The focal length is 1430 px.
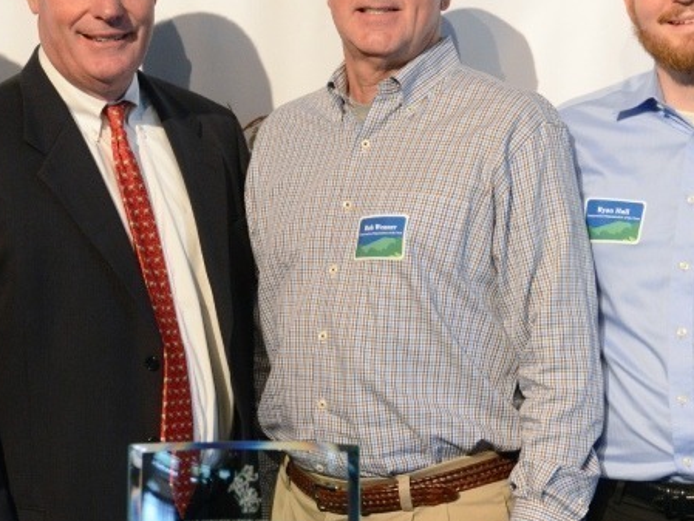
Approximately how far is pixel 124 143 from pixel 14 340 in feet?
1.35

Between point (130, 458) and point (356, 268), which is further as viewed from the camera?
point (356, 268)

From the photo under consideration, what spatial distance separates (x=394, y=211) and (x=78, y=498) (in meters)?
0.70

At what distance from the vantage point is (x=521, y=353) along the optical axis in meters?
2.35

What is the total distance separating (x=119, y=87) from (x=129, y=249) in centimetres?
32

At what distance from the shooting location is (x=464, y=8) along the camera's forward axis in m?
3.04

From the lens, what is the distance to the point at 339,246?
2391 millimetres

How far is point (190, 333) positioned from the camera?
240cm

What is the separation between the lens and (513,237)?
92.7 inches

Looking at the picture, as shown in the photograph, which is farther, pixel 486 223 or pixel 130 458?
pixel 486 223

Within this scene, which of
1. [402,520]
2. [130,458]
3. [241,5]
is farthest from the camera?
[241,5]

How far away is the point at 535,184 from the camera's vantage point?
2.35 m

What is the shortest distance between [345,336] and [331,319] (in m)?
0.04

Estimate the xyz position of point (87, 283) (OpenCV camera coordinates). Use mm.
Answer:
(-423, 38, 2303)

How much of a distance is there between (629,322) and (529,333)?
0.20m

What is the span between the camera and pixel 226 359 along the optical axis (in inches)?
95.3

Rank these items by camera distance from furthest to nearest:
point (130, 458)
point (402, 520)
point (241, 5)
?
point (241, 5), point (402, 520), point (130, 458)

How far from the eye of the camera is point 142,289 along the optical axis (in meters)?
2.32

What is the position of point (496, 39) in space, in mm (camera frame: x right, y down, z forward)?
(312, -464, 3049)

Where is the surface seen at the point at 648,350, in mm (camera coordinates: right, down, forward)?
(495, 148, 2420)

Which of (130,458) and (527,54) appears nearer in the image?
(130,458)

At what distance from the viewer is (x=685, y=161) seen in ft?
8.13

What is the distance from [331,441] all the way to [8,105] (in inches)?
31.2
